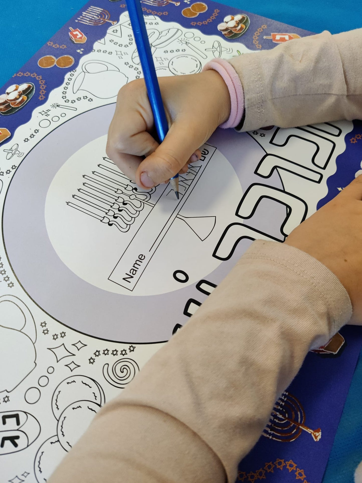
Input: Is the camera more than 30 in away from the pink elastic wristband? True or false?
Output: False.
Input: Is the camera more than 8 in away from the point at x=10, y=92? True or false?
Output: True.
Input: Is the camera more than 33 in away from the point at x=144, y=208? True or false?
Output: False.
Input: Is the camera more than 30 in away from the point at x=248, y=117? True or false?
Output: False.
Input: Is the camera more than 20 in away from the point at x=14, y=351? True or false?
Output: False.
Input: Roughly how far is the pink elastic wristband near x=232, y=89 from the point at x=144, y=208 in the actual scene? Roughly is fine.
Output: 4 in.
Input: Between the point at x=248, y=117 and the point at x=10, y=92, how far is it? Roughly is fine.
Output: 7 in.
